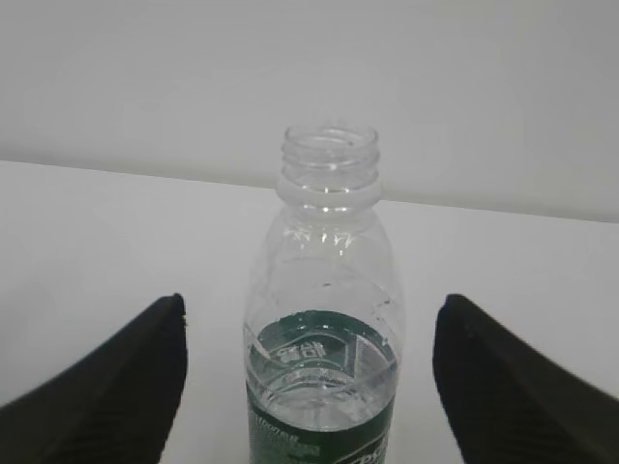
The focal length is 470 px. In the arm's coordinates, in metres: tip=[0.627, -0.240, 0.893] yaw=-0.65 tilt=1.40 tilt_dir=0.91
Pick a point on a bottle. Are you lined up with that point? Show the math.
Bottle: pixel (325, 243)
Where the gripper would land if it went straight down: below the picture
Gap right in the picture: about 0.025 m
Gap up in the picture: about 0.226 m
Picture right, in the arm's axes = (cos(yaw), sin(yaw)) = (cos(-0.65), sin(-0.65)) = (0.796, -0.605)
Picture up, in the arm's axes = (-sin(yaw), cos(yaw)) = (0.605, 0.796)
Move = gap right * picture right + gap up * picture up = 0.025 * (0.796, -0.605) + 0.226 * (0.605, 0.796) = (0.157, 0.165) m
Goal = tip + move = (0.627, -0.240) + (0.157, 0.165) = (0.784, -0.075) m
Distance to move = sqrt(0.157^2 + 0.165^2) = 0.228 m
Lined up (within 0.02 m)? 0.228 >= 0.02, so no
